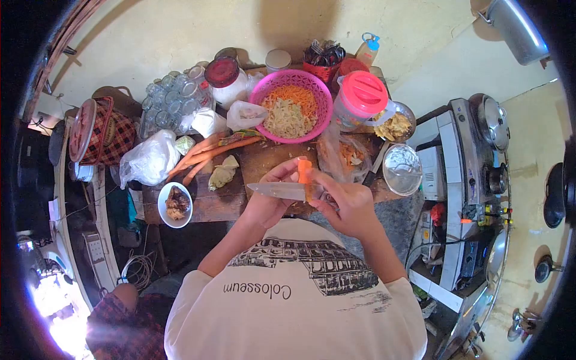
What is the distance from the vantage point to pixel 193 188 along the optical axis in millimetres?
588

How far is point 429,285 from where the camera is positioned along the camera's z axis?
104.8 centimetres

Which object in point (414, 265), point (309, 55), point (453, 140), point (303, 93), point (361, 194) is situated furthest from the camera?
point (414, 265)

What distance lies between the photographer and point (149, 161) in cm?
43.7

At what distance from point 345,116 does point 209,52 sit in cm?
55.5

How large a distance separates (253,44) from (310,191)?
0.58 metres

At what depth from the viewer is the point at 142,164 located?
1.391 ft

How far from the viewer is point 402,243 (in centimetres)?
135.5

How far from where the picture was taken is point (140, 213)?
38.31 inches

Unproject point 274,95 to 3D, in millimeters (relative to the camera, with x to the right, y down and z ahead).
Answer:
(-74, -299, 595)

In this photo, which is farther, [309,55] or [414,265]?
[414,265]

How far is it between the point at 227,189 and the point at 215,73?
37.7 cm

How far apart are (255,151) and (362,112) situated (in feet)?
1.17

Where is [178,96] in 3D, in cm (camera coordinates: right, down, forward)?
(-44.7, -32.2, 54.4)

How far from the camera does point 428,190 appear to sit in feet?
4.21

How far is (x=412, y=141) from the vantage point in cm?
130.6

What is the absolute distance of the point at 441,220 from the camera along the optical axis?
115.2 cm

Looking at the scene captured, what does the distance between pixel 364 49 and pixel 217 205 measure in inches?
30.20

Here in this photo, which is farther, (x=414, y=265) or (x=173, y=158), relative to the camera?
(x=414, y=265)

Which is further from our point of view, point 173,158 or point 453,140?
point 453,140

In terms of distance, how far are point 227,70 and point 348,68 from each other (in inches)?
14.73

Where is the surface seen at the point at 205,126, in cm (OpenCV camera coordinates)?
(-27.0, -16.2, 48.9)

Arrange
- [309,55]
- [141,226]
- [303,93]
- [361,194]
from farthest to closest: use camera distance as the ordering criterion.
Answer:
1. [141,226]
2. [303,93]
3. [309,55]
4. [361,194]
